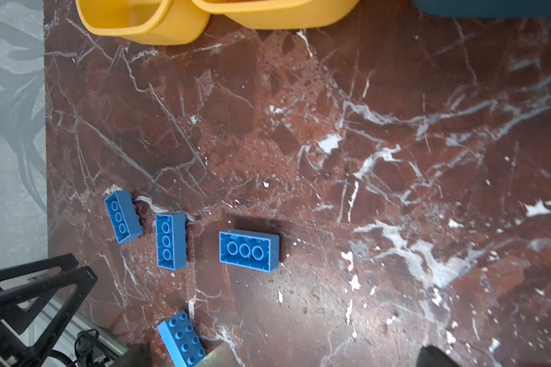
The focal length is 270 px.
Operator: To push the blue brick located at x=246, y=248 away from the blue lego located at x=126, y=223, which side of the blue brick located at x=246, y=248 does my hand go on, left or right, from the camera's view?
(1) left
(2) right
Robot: 1
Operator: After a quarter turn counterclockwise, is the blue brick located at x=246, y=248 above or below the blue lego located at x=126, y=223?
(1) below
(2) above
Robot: 2
